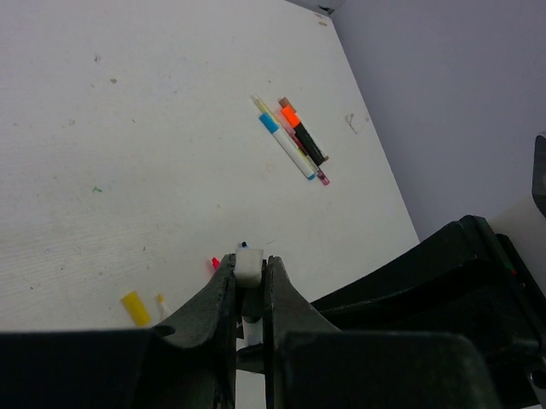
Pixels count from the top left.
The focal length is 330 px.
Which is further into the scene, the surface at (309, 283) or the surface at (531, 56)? The surface at (531, 56)
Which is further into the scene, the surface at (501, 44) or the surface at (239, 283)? The surface at (501, 44)
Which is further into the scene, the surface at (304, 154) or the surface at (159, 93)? The surface at (304, 154)
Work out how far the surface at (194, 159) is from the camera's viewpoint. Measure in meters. 0.385 m
